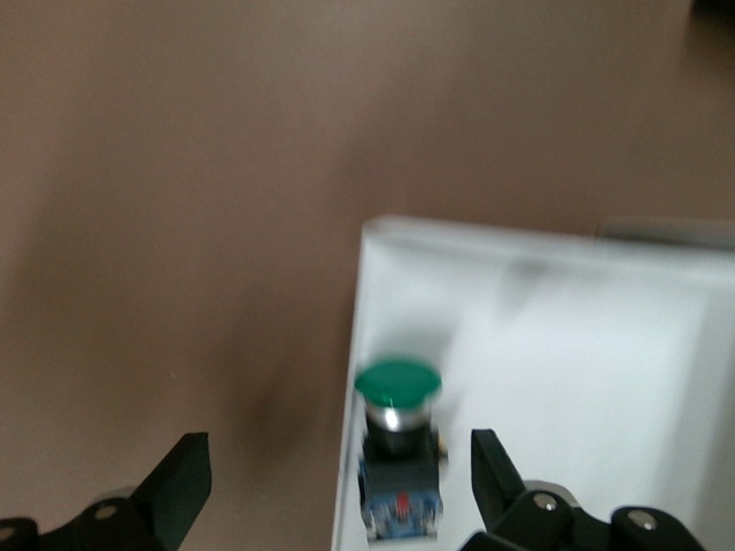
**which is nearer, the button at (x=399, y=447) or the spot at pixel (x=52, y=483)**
The button at (x=399, y=447).

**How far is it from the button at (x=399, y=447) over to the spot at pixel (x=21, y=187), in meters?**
0.270 m.

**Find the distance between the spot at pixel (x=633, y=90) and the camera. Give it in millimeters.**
275 mm.

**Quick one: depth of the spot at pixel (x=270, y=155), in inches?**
10.6 in.

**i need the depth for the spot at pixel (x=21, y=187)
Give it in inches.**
10.3 in.

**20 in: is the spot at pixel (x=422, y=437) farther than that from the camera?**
No.

